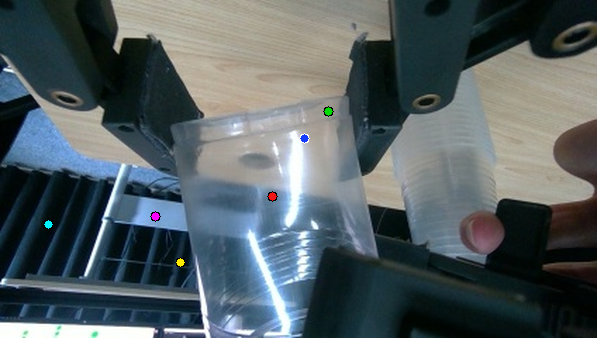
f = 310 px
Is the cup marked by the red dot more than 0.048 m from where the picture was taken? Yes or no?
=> Yes.
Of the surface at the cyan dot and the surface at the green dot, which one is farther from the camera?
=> The surface at the cyan dot.
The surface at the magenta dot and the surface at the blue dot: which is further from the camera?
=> The surface at the magenta dot.
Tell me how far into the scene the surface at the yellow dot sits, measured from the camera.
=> 1.93 m.
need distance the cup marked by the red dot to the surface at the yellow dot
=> 2.08 m.
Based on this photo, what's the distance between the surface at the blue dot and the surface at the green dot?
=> 0.01 m.
